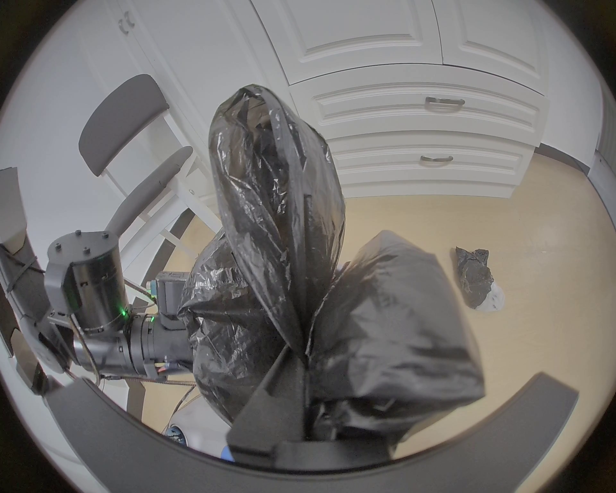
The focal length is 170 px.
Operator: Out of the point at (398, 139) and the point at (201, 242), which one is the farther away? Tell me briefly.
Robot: That would be the point at (201, 242).
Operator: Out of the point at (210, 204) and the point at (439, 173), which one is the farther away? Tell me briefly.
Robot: That would be the point at (210, 204).
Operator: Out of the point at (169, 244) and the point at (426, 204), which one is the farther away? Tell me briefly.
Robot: That would be the point at (169, 244).
